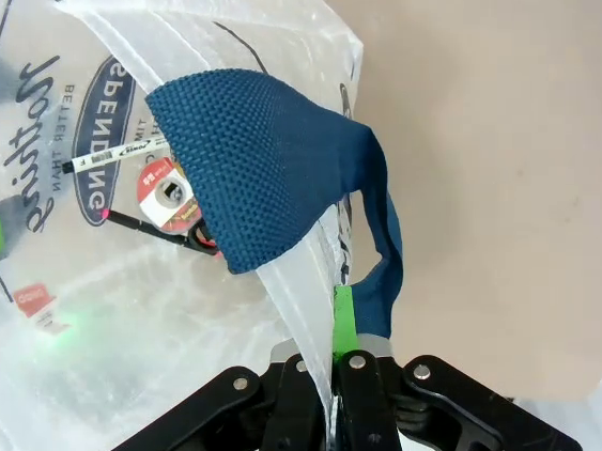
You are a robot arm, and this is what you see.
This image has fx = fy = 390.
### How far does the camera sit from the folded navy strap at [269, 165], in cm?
About 8.8 cm

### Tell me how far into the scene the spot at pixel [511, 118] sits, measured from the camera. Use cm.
About 31.4 cm

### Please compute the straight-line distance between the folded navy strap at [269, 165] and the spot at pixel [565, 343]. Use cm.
About 48.7 cm

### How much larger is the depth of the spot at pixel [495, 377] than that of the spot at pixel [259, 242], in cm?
About 33.5 cm

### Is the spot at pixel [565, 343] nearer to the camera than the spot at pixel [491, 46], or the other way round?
The spot at pixel [491, 46]

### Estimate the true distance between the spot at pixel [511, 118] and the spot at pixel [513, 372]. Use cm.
About 31.3 cm

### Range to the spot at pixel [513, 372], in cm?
About 41.8 cm

